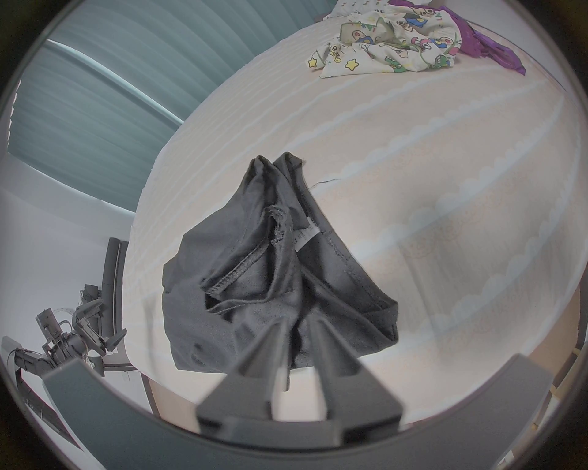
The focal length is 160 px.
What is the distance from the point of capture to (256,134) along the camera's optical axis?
0.247 metres

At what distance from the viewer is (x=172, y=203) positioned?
0.364 metres

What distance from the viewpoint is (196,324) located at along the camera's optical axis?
0.157 meters

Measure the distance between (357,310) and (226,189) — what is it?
0.785 feet

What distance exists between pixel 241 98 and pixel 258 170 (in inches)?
16.85

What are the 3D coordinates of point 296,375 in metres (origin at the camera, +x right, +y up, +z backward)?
(0.003, -0.122, -0.111)

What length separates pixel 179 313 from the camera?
0.177 meters

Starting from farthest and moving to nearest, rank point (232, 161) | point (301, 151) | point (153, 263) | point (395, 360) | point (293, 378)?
point (153, 263)
point (232, 161)
point (301, 151)
point (293, 378)
point (395, 360)

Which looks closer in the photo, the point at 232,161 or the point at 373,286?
the point at 373,286

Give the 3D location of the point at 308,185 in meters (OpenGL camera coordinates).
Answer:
(0.016, 0.053, -0.162)

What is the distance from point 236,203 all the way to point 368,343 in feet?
0.564

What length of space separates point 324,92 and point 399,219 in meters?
0.235

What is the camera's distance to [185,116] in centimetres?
104.3

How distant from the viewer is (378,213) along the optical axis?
0.401ft

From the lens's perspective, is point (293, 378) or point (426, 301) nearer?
point (426, 301)

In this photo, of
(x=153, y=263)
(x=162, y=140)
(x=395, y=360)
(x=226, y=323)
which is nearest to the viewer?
(x=395, y=360)

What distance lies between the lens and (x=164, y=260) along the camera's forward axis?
29.8 cm

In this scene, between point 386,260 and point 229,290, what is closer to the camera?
point 386,260

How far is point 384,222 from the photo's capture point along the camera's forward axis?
118 millimetres

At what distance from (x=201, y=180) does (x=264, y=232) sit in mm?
272

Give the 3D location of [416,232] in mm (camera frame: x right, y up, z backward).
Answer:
(95, 3, -104)

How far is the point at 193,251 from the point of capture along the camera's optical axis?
18.4cm

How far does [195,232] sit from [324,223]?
0.163 m
